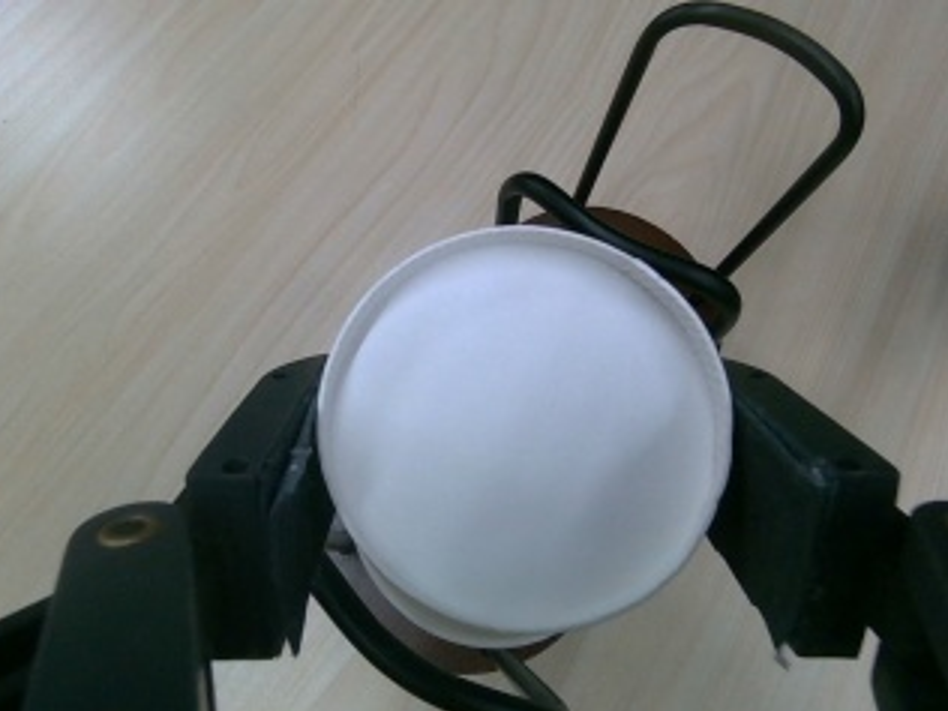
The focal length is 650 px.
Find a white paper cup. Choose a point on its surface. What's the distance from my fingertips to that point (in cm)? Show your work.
Where the fingertips would meet: pixel (506, 403), depth: about 11.4 cm
White paper cup: pixel (526, 412), depth: about 8.3 cm
Ahead = object depth - fingertip depth = 8.3 - 11.4 = -3.1 cm
Right of the fingertips: about 0.0 cm
Down from the fingertips: about -0.1 cm
Distance = sqrt(ahead^2 + right^2 + down^2) = sqrt((-3.1)^2 + 0.0^2 + (-0.1)^2) = 3.1 cm
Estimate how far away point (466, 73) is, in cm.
33.3
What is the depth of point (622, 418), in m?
0.083
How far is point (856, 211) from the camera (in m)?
0.312
